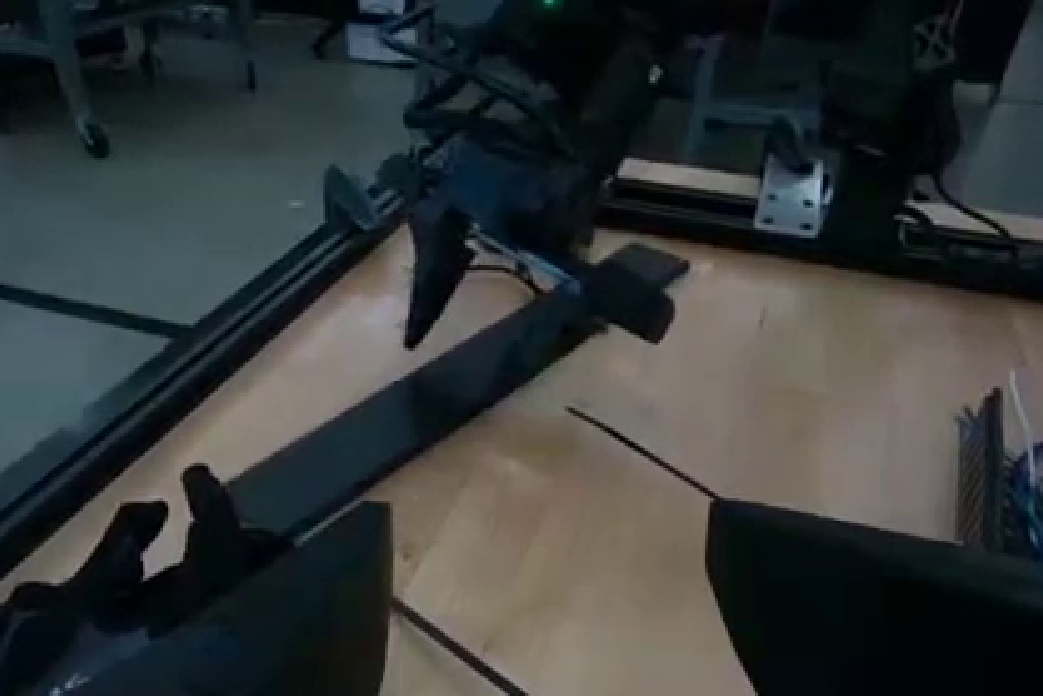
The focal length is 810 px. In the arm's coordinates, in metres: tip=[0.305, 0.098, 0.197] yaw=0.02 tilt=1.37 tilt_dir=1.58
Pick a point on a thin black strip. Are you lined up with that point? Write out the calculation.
Thin black strip: at (418, 619)
Where the gripper would land if lowered straight down: below the image
Offset right in the image ≈ -0.032 m
Offset up in the image ≈ 0.159 m
Image right, in the arm's axes = (cos(yaw), sin(yaw)) = (cos(0.02), sin(0.02)) = (1.000, 0.020)
Image up, in the arm's axes = (-sin(yaw), cos(yaw)) = (-0.020, 1.000)
Move = offset right * image right + offset up * image up = -0.032 * (1.000, 0.020) + 0.159 * (-0.020, 1.000) = (-0.035, 0.158) m
New position = tip + move = (0.305, 0.098) + (-0.035, 0.158) = (0.270, 0.256) m
Length of the move = sqrt((-0.035)^2 + 0.158^2) = 0.162 m
Lined up (within 0.02 m)? 0.162 >= 0.02, so no
